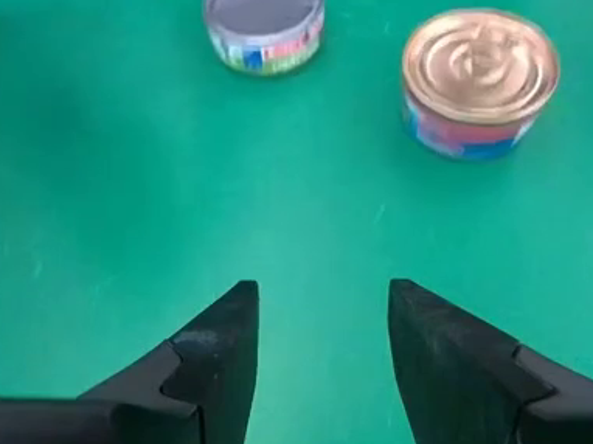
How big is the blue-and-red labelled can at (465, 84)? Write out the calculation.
Actual size ≈ 8.0 cm
Edges: (404, 84), (556, 84)
Apparent size = 556 - 404 = 152 px
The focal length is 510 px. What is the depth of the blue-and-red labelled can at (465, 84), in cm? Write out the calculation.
Distance from the camera = focal length · actual size / apparent size = 510 · 8.0 / 152 = 26.8 cm
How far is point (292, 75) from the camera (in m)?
0.352
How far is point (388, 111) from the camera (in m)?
0.328
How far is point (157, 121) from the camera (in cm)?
34.5
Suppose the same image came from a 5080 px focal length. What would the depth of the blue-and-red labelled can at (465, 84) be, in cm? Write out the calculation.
Distance from the camera = focal length · actual size / apparent size = 5080 · 8.0 / 152 = 267.4 cm
